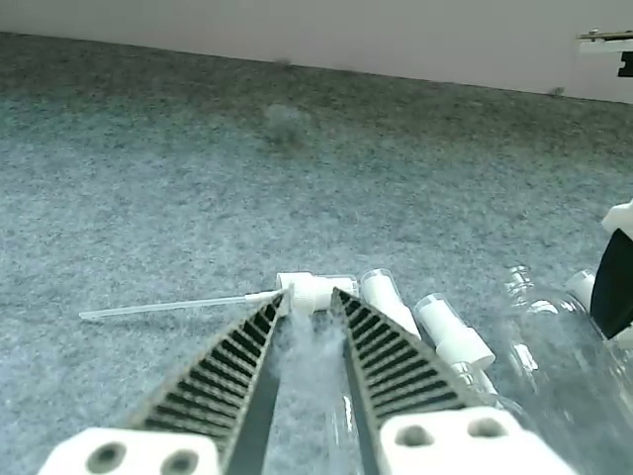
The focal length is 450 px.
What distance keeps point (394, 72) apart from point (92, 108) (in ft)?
0.90

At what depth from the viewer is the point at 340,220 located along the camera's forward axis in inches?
11.48

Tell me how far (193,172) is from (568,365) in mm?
255

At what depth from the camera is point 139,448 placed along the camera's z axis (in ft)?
0.23

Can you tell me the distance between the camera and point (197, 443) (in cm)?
7.2

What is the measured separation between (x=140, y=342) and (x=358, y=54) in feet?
1.09

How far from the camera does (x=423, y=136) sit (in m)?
0.37

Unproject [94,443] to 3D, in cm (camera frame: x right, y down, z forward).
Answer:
(-3.6, 3.4, 7.2)

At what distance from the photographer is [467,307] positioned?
9.94 inches

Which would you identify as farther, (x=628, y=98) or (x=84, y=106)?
(x=628, y=98)

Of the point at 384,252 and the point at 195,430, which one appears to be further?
the point at 384,252

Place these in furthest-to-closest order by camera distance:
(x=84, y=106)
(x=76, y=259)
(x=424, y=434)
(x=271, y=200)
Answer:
(x=84, y=106)
(x=271, y=200)
(x=76, y=259)
(x=424, y=434)

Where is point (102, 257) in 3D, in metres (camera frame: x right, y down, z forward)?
(-0.121, 0.013, 0.252)

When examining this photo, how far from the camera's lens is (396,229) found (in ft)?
0.95

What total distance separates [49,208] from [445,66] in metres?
0.36

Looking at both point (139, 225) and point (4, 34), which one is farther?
point (4, 34)

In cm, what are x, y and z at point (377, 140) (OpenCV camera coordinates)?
(4.9, -7.7, 36.0)

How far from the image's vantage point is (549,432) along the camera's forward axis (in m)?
0.21

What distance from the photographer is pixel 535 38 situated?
0.41m

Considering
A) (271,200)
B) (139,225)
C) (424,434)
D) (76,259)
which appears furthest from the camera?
(271,200)

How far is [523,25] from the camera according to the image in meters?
0.40

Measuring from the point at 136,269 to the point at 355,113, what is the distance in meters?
0.23

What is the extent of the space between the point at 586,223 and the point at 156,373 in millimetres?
292
